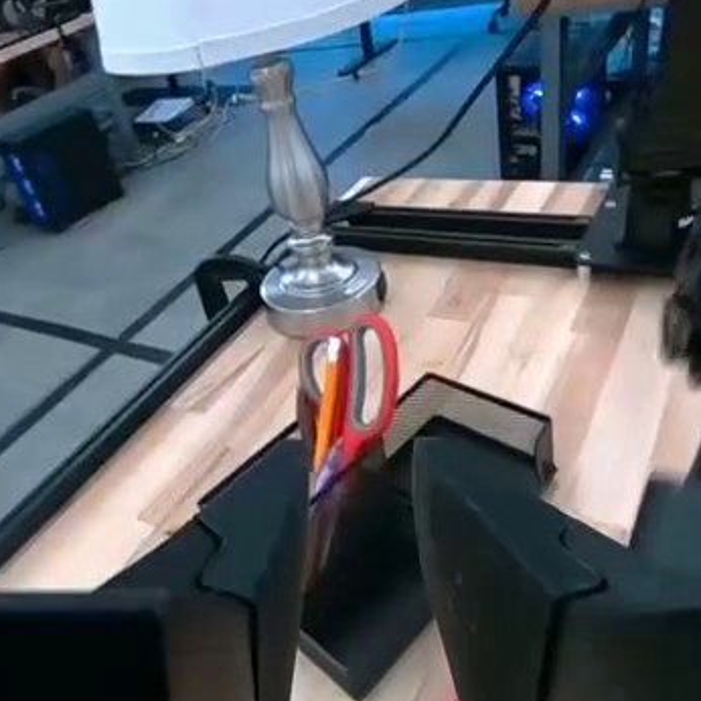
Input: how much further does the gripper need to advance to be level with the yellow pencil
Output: About 248 millimeters
